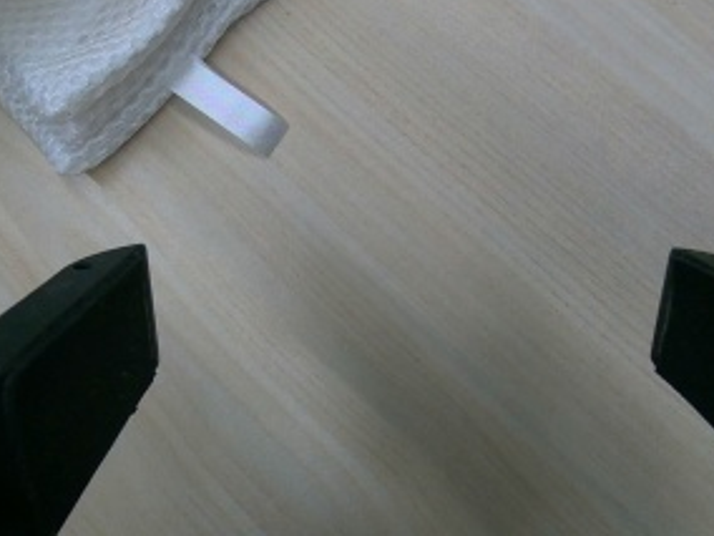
the small white loop tag @ column 235, row 114 width (real) = 1.0 cm
the small white loop tag @ column 235, row 114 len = 3.0 cm
